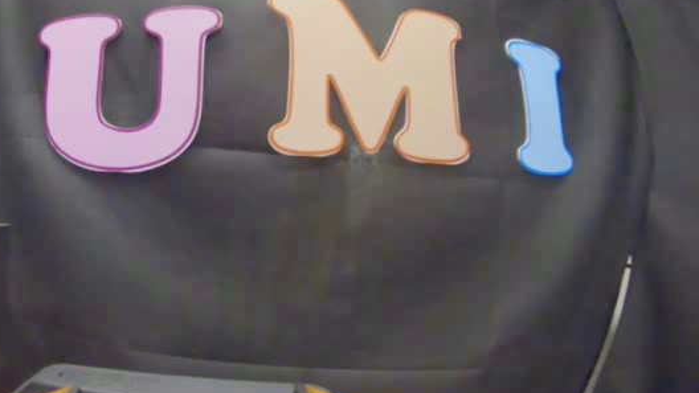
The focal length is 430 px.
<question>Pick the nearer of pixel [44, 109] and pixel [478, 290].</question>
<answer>pixel [44, 109]</answer>
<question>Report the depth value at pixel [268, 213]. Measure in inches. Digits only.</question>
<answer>24.5</answer>
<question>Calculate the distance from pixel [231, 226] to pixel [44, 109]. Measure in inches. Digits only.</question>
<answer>15.0</answer>
